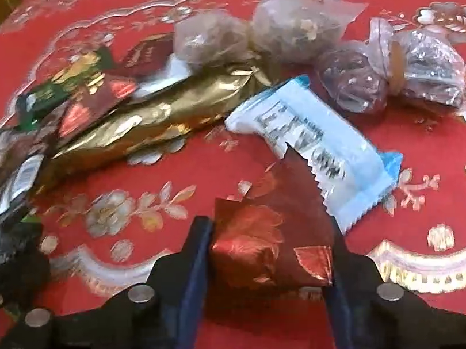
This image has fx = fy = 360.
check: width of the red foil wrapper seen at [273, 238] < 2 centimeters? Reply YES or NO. NO.
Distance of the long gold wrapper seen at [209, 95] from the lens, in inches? Around 7.5 inches.
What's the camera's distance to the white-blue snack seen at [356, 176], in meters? Around 0.139 meters.
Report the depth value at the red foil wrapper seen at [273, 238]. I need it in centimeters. Around 9.8 centimeters.
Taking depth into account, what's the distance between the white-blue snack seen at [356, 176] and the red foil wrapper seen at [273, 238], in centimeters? Around 5.5 centimeters.
